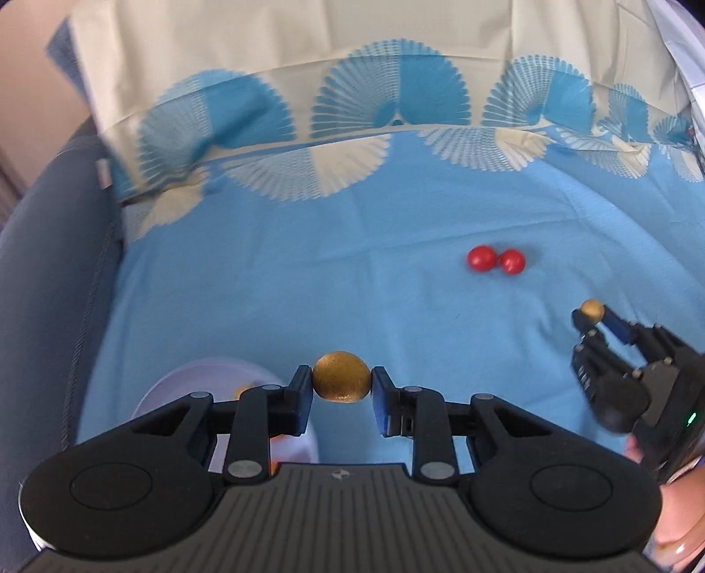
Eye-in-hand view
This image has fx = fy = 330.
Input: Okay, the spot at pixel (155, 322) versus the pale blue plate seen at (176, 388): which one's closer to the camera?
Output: The pale blue plate seen at (176, 388)
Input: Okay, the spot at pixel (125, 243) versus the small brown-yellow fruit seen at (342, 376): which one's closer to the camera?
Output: The small brown-yellow fruit seen at (342, 376)
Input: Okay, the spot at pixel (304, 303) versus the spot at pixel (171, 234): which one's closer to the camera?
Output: The spot at pixel (304, 303)
